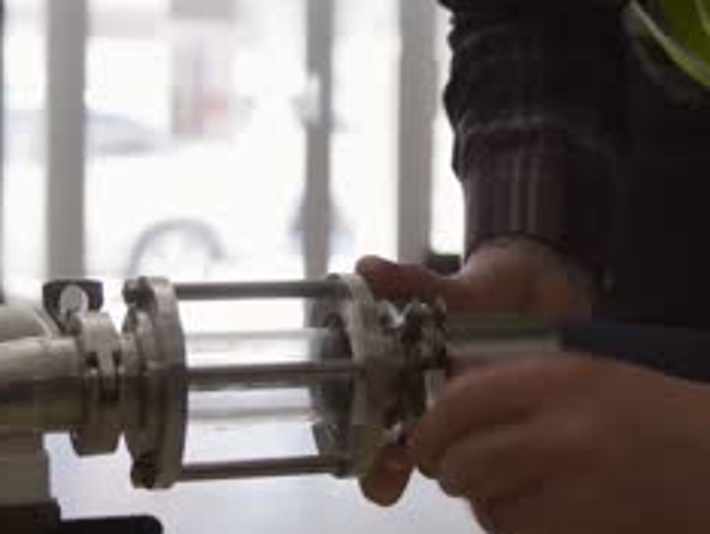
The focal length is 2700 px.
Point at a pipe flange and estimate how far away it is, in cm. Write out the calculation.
Pixel: (156, 383)
Opposite edges: (153, 280), (159, 486)
Span in pixels = √((159 - 153)² + (486 - 280)²) = 206 px
Actual span ≈ 10.2 cm
Distance from the camera = focal length · actual span / span in pixels = 2700 · 10.2 / 206 = 133.7 cm
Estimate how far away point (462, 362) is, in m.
1.382
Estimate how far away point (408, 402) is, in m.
1.383
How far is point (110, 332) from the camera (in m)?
1.348
